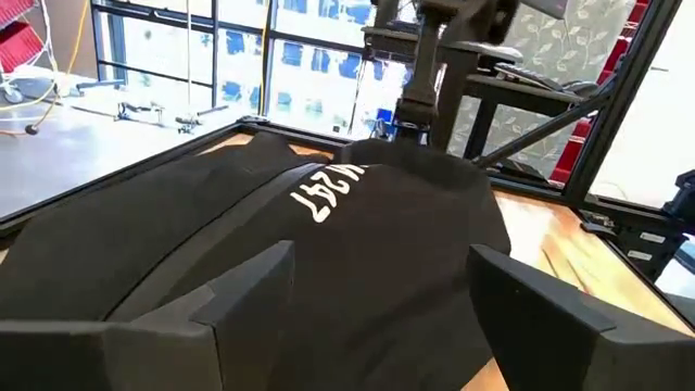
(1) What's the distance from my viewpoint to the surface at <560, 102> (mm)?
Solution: The depth is 1030 millimetres.
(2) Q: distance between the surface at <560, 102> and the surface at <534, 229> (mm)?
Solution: My estimate is 626 millimetres.
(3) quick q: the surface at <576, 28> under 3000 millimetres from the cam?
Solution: yes
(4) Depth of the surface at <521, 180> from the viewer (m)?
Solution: 0.789 metres from the camera.
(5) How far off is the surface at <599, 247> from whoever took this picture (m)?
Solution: I'd estimate 0.584 metres.
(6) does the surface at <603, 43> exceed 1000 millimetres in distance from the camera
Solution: yes
